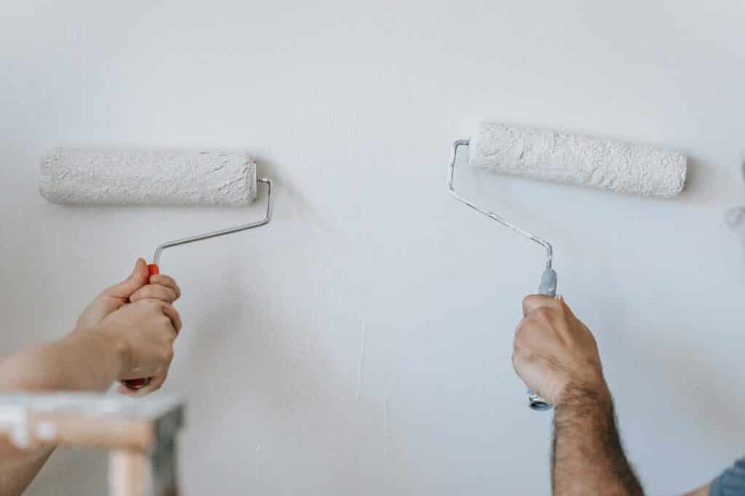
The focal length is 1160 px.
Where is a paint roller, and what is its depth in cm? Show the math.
Pixel: (568, 169)
Endpoints: (447, 178), (684, 172)
Size in the image = √((684 − 447)² + (178 − 172)²) = 237 px
True size ≈ 25.3 cm
Depth = focal length × true size / size in the image = 1160 × 25.3 / 237 = 123.8 cm
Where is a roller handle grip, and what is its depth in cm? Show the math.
Pixel: (551, 292)
Endpoints: (536, 410), (550, 268)
Size in the image = √((550 − 536)² + (410 − 268)²) = 143 px
True size ≈ 15.0 cm
Depth = focal length × true size / size in the image = 1160 × 15.0 / 143 = 121.7 cm
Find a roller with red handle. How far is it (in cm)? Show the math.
Pixel: (155, 182)
Endpoints: (41, 176), (271, 193)
Size in the image = √((271 − 41)² + (193 − 176)²) = 231 px
True size ≈ 24.2 cm
Depth = focal length × true size / size in the image = 1160 × 24.2 / 231 = 121.5 cm
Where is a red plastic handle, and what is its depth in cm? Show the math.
Pixel: (142, 380)
Endpoints: (134, 389), (154, 264)
Size in the image = √((154 − 134)² + (389 − 264)²) = 127 px
True size ≈ 13.0 cm
Depth = focal length × true size / size in the image = 1160 × 13.0 / 127 = 118.7 cm
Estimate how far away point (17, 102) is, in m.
1.246
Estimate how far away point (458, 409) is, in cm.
128.8
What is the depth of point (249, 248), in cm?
126.4
